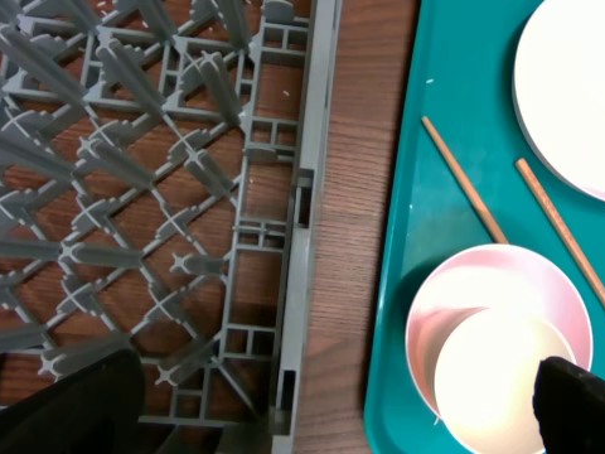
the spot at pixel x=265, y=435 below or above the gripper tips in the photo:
Below
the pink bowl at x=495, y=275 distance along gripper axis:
16.3 cm
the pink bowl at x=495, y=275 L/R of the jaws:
Right
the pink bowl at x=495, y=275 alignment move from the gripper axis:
Right: 10.4 cm, then down: 7.8 cm
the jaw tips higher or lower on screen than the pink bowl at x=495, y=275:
Lower
